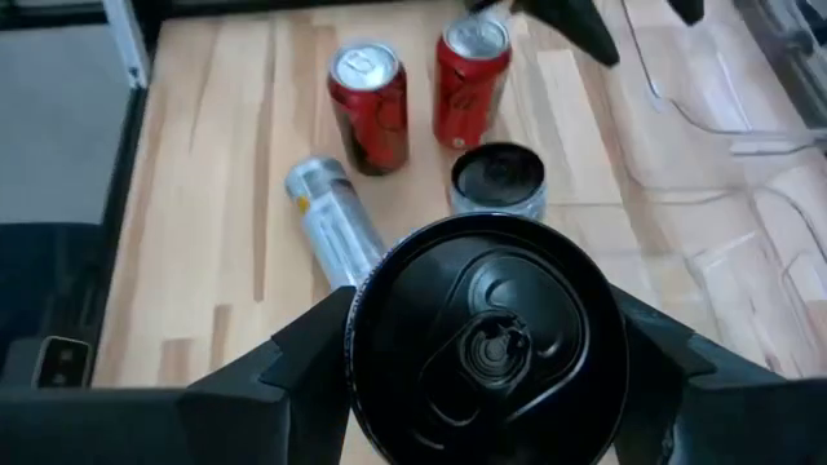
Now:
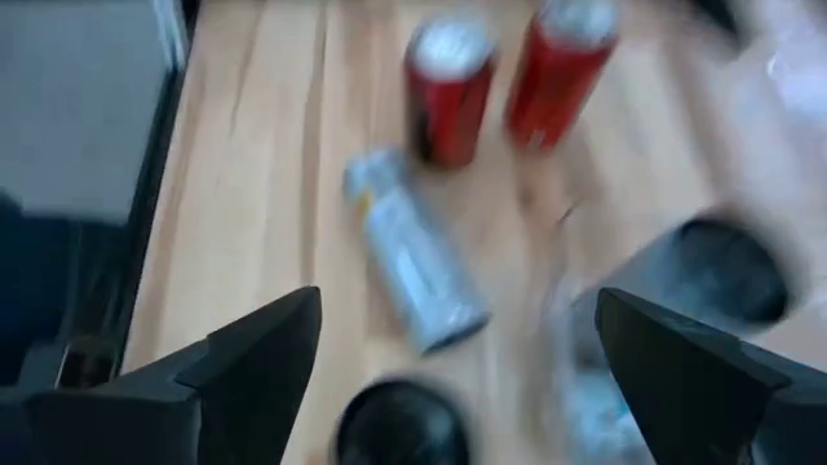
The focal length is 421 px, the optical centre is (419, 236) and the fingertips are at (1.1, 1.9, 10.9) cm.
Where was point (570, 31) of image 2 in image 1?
[470, 47]
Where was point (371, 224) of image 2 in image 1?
[309, 223]
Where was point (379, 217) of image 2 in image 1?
[316, 216]
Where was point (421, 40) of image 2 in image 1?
[339, 64]
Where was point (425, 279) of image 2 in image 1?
[355, 269]
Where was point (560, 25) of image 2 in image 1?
[461, 43]
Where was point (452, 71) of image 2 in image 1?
[367, 89]
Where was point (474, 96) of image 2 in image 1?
[391, 108]
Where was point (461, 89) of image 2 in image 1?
[377, 104]
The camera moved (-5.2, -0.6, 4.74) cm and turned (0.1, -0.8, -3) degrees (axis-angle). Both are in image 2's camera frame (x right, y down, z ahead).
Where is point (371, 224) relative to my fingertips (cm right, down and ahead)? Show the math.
In image 1: (309, 223)
Lens distortion: small
Corrected for the turn = (309, 223) rotated by (-0.1, 0.8, 3) degrees = (316, 218)
Parallax in x = 316 - 371 = -55 px
Pixels from centre = 316 - 419 = -103 px
Depth = (focal length * move right - pixels from centre * move ahead) / parallax = (421 * (-5.2) - (-103) * 4.74) / (-55) = (-2189.2 - (-488.22)) / (-55) = -1700.98 / (-55) = 30.9 cm
Right of the camera = (x - centre x) * depth / focal length = (371 - 419) * 30.9 / 421 = -3.5 cm
Down from the camera = (y - centre y) * depth / focal length = (224 - 236) * 30.9 / 421 = -0.9 cm
From the fingertips = (right, down, depth) - fingertips = (-3.5, -0.9, 30.9) - (1.1, 1.9, 10.9) = (-4.6, -2.8, 20.0) cm
Between the fingers? no
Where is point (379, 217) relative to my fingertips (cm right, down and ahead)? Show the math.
In image 1: (316, 216)
Lens distortion: small
Corrected for the turn = (316, 216) rotated by (-0.1, 0.8, 3) degrees = (323, 212)
Parallax in x = 323 - 379 = -56 px
Pixels from centre = 323 - 419 = -96 px
Depth = (focal length * move right - pixels from centre * move ahead) / parallax = (421 * (-5.2) - (-96) * 4.74) / (-56) = (-2189.2 - (-455.04)) / (-56) = -1734.16 / (-56) = 31.0 cm
Right of the camera = (x - centre x) * depth / focal length = (379 - 419) * 31.0 / 421 = -2.9 cm
Down from the camera = (y - centre y) * depth / focal length = (217 - 236) * 31.0 / 421 = -1.4 cm
From the fingertips = (right, down, depth) - fingertips = (-2.9, -1.4, 31.0) - (1.1, 1.9, 10.9) = (-4.0, -3.3, 20.1) cm
Between the fingers? no
